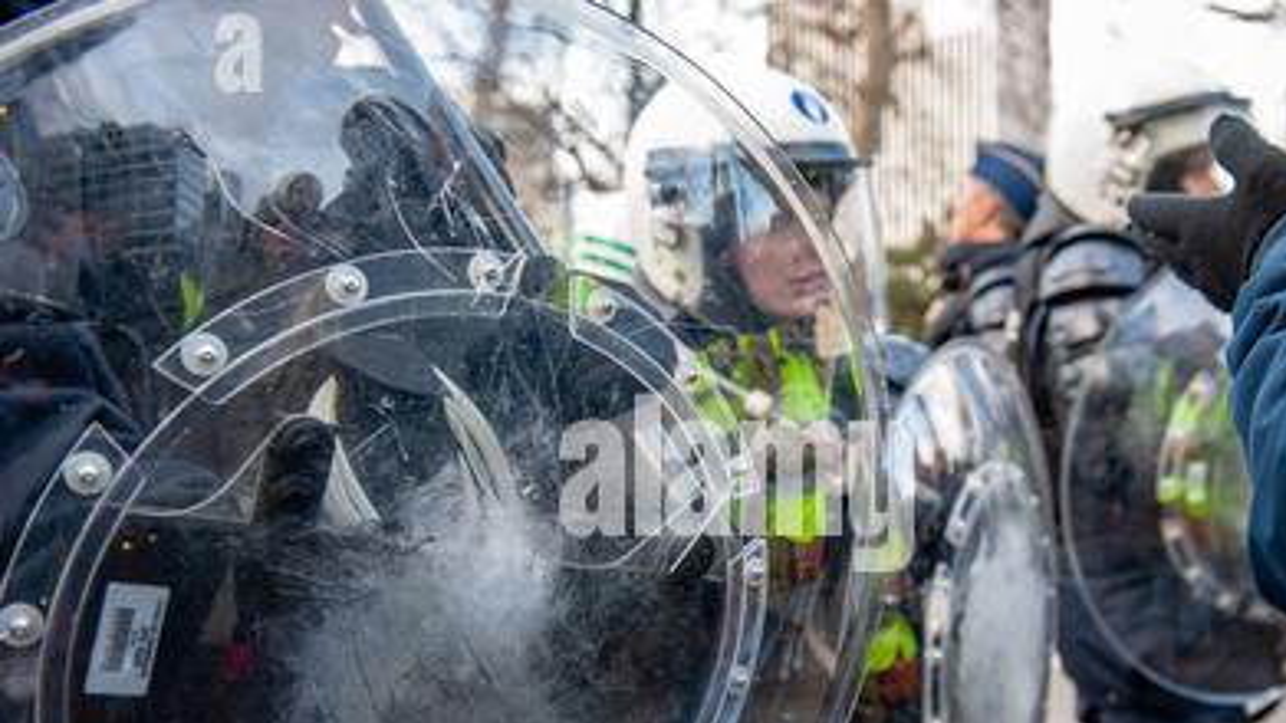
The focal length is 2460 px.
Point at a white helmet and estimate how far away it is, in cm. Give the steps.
Location: (735, 192)
Endpoints: (633, 238), (846, 129)
Apparent size = sqrt((846 - 633)**2 + (238 - 129)**2) = 239 px
True size ~ 28.9 cm
Depth = focal length * true size / apparent size = 2460 * 28.9 / 239 = 297.5 cm
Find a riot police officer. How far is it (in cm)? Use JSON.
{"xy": [1126, 714], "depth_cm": 493.5}
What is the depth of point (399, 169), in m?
2.67
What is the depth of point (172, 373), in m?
2.55
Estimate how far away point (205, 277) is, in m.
2.57
